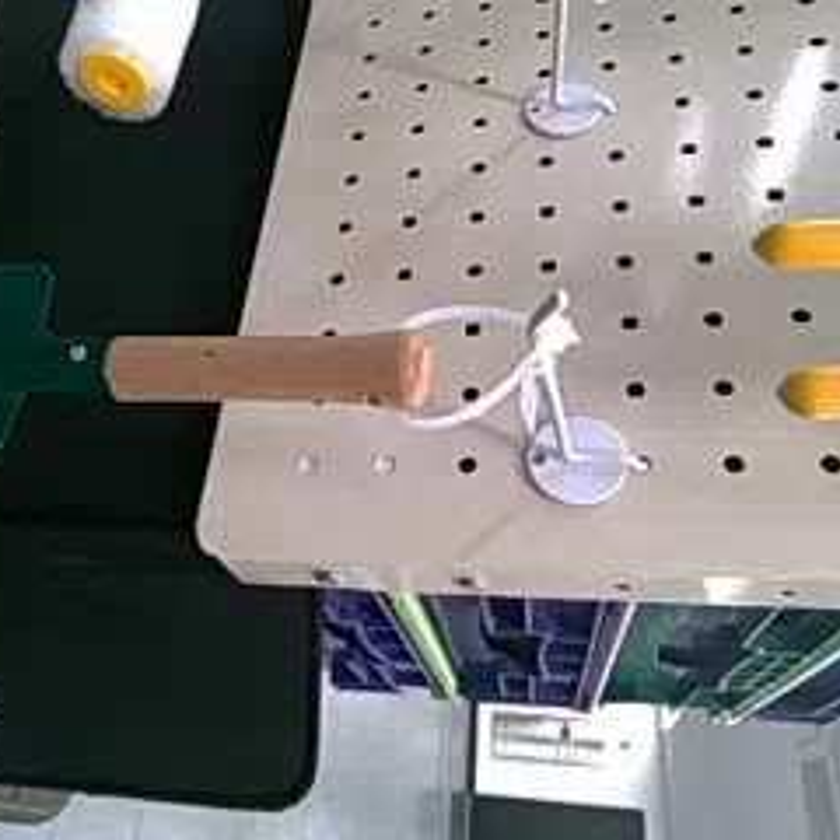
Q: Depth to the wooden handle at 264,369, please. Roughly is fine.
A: Looks like 8 in.
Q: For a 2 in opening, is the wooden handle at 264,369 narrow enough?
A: yes
